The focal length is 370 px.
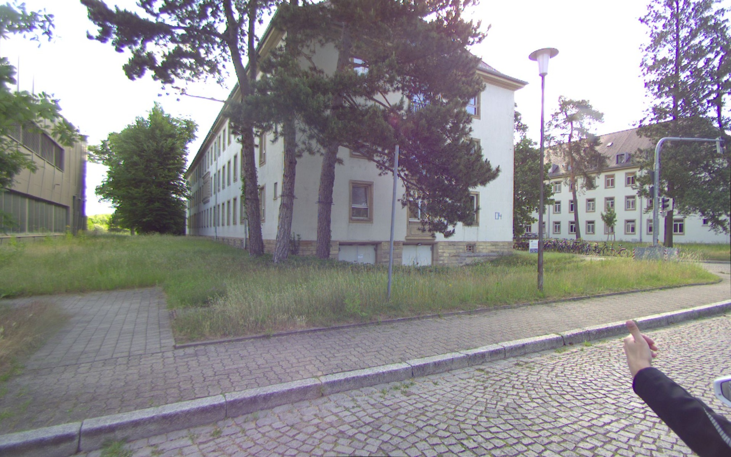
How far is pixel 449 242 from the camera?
24.3 meters

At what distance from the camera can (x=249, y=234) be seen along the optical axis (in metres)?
15.0

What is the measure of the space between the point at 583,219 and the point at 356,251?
2179 inches

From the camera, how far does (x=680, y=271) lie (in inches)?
505

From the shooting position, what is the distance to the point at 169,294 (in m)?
7.39

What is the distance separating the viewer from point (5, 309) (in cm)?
603

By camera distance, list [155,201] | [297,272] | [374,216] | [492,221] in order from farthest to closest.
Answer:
[155,201] → [492,221] → [374,216] → [297,272]

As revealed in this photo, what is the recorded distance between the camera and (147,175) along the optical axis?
42901 millimetres

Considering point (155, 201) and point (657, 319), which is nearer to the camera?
point (657, 319)

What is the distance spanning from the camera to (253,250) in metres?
15.2

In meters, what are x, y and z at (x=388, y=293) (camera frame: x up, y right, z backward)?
(-1.13, 0.38, -7.13)

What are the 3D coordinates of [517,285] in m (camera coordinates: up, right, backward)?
(-1.20, 3.42, -8.59)

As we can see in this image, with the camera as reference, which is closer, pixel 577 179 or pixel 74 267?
pixel 74 267

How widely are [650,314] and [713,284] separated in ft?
20.2

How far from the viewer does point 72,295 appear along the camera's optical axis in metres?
8.15

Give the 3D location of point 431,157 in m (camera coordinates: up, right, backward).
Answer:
(2.41, 2.14, -12.77)

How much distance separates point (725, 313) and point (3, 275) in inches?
633

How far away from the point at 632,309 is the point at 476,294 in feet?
9.94

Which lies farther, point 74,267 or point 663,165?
point 663,165

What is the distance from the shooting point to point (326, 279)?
761 cm

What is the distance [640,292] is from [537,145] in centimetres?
448

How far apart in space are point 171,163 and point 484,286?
4818 centimetres

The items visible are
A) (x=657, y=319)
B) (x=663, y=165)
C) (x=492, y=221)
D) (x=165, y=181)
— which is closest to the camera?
(x=657, y=319)
